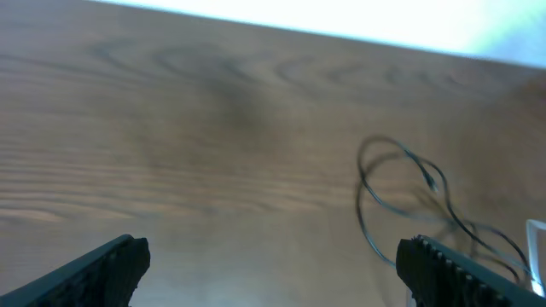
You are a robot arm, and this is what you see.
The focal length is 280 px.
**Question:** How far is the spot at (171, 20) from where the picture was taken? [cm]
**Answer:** around 47.2 cm

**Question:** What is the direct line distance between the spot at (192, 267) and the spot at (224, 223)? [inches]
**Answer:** around 2.7 in

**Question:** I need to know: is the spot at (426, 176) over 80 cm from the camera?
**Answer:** no

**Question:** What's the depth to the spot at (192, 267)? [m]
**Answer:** around 0.357 m

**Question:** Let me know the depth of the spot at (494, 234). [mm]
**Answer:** around 515 mm

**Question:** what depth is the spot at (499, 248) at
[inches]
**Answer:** around 20.0 in

